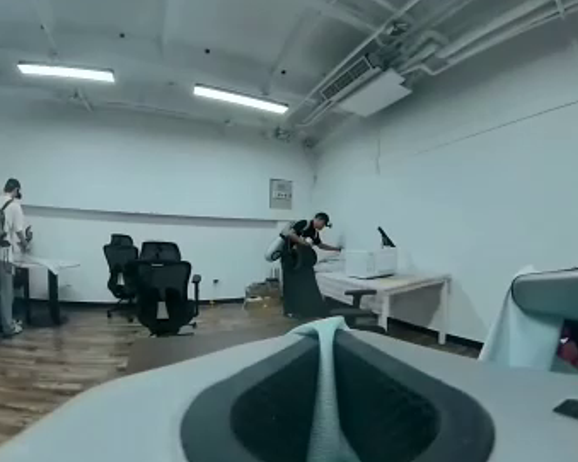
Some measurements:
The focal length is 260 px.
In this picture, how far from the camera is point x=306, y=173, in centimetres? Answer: 480.9 centimetres
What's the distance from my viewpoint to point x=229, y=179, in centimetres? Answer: 424.0 centimetres
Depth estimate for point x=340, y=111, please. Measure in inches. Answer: 148.6 inches
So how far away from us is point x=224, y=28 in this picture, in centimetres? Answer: 235.4 centimetres
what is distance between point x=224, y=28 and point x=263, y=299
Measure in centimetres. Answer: 373.0 centimetres
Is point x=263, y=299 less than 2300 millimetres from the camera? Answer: no
